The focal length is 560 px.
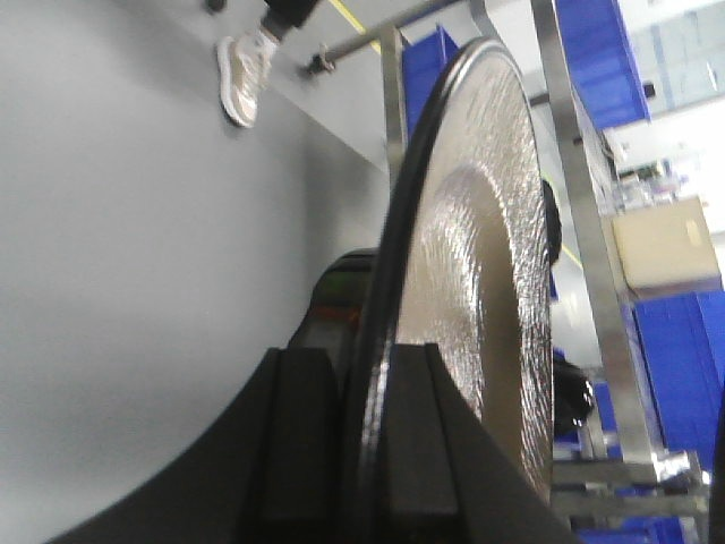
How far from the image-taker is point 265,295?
5.086 ft

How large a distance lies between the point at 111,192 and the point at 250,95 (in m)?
0.604

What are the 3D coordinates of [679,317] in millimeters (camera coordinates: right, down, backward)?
(914, 197, -1563)

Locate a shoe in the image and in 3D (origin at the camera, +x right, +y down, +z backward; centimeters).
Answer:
[244,74], at (-29.4, -48.3, -156.9)

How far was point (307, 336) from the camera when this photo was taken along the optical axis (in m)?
0.123

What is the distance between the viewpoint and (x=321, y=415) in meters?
0.088

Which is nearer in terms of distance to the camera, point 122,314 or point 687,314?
point 122,314

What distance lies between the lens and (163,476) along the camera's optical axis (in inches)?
2.80

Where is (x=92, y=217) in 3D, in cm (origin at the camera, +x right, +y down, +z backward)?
(-52.1, -6.1, -114.0)

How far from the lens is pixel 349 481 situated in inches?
2.96

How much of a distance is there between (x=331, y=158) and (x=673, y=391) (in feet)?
4.518

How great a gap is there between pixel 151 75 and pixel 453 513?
1478mm

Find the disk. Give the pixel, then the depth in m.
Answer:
[487, 260], 0.218 m

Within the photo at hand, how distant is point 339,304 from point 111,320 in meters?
1.103

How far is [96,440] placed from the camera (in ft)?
3.447

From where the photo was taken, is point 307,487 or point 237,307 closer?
point 307,487

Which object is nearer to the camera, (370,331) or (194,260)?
(370,331)

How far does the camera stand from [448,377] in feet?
0.323

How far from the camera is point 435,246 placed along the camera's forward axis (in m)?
0.181
